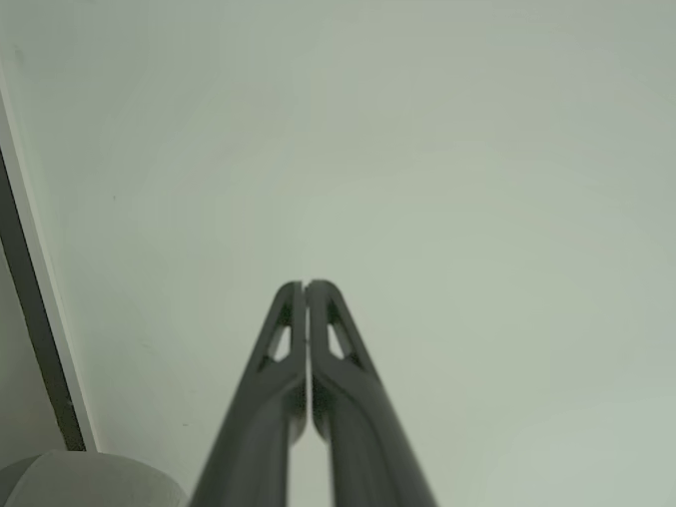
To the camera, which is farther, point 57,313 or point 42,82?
point 57,313

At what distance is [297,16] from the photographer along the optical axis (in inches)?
24.29

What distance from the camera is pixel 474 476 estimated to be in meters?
1.000

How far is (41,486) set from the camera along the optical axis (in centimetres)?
63.8

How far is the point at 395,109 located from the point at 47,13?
475 millimetres

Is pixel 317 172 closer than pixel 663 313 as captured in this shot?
Yes

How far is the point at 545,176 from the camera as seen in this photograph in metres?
0.729

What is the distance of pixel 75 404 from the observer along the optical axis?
0.872m

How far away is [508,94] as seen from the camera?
67.4cm

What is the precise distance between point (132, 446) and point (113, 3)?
79.8cm

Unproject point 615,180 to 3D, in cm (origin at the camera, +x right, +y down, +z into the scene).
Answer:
(40.1, -10.6, 73.5)

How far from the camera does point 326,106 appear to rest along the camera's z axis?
668 millimetres

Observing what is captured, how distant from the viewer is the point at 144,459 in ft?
3.138

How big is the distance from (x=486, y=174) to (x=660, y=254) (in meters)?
0.319

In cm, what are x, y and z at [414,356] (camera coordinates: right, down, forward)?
(13.3, 17.9, 86.2)

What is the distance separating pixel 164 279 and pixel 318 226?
0.267 meters

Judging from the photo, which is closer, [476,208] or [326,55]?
[326,55]

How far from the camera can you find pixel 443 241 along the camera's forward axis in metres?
0.767

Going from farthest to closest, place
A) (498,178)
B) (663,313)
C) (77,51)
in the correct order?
1. (663,313)
2. (498,178)
3. (77,51)

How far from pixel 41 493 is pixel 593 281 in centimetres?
88.2

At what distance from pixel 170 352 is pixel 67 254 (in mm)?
240

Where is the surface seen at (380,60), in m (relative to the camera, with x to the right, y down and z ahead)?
(0.056, -0.253, 0.646)

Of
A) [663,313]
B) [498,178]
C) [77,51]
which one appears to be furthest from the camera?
[663,313]
